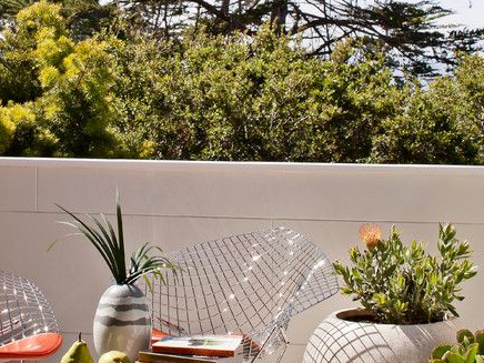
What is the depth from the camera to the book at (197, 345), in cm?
296.3
